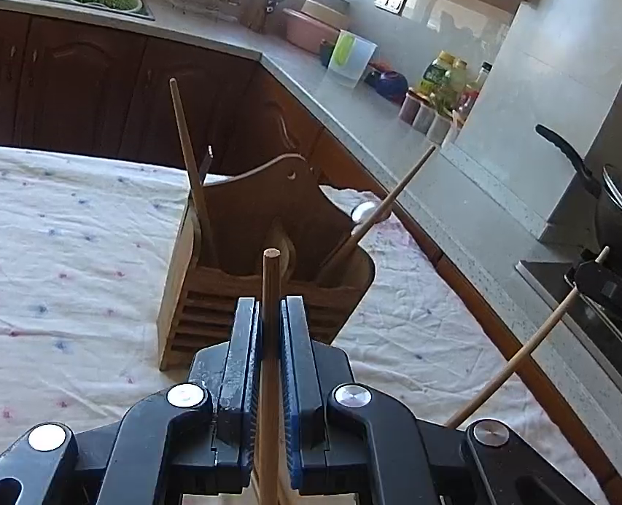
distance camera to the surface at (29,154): 0.49 m
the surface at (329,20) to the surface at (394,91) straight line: 0.48 m
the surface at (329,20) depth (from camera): 1.64 m
